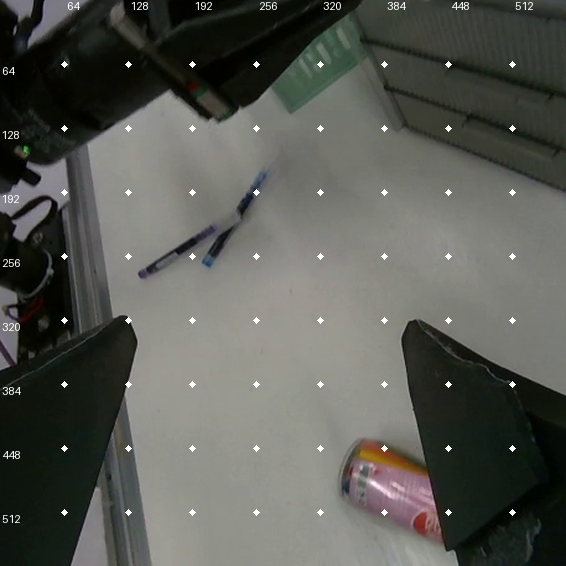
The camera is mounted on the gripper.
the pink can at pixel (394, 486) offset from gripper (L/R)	Right 6.8 cm
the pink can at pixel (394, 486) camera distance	28.3 cm
